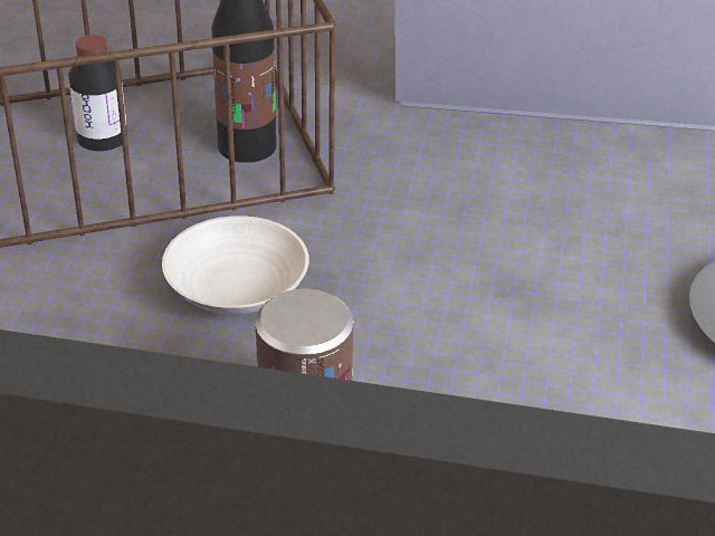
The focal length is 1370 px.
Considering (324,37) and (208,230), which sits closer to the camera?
(208,230)

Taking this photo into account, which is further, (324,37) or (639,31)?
(324,37)

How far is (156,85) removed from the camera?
148.8 centimetres

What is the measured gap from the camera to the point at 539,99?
142.7 centimetres

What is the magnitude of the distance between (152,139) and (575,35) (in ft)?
1.45

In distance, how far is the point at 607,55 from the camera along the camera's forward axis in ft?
4.43

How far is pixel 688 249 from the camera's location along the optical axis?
50.36 inches

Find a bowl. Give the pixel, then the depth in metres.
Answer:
[235,264], 1.244 metres

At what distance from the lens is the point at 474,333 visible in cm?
118.2

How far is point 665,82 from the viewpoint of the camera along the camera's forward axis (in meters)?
1.38

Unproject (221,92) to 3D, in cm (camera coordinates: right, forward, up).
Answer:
(-13.3, 133.4, 17.2)

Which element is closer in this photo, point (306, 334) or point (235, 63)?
point (306, 334)

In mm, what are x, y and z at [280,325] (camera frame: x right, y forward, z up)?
(-57, 1020, -43)

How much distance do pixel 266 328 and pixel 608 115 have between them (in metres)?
0.57

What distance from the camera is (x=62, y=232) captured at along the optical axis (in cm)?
126.9

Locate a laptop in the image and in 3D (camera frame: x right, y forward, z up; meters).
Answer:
[575, 58], at (0.217, 1.362, 0.208)

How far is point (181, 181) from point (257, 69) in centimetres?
13.5

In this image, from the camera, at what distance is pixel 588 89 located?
1.40 metres

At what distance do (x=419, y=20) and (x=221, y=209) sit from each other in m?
0.27

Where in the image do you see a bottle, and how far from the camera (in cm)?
(95, 98), 134.9 cm
